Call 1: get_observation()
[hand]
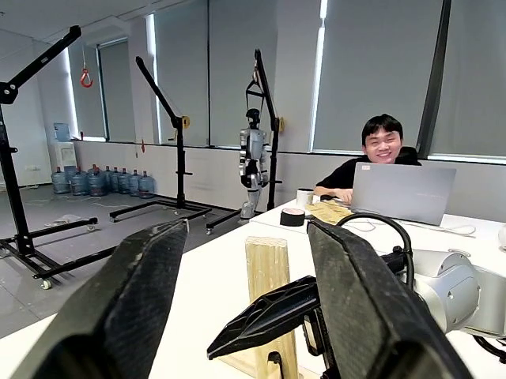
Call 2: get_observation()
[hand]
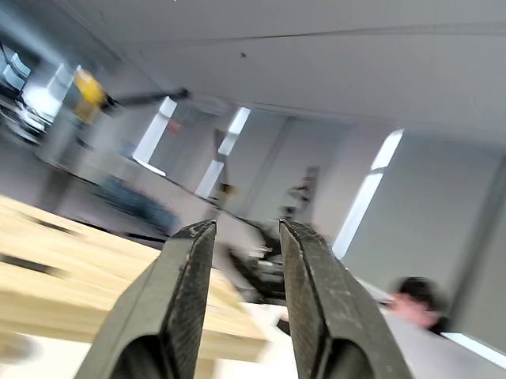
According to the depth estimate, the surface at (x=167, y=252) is 71 millimetres from the camera.
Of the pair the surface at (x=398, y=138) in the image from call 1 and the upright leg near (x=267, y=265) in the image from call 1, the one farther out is the surface at (x=398, y=138) in the image from call 1.
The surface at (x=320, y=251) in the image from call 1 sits 84 millimetres from the camera.
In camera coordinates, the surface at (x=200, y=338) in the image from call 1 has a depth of 356 millimetres.
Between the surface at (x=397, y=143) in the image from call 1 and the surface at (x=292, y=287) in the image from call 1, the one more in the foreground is the surface at (x=292, y=287) in the image from call 1.
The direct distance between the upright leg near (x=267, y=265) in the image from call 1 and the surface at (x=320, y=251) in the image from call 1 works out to 130 millimetres.
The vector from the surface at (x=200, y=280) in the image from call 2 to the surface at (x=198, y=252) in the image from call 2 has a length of 9 millimetres.
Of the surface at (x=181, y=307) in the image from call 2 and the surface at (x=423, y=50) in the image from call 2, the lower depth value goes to the surface at (x=181, y=307) in the image from call 2.
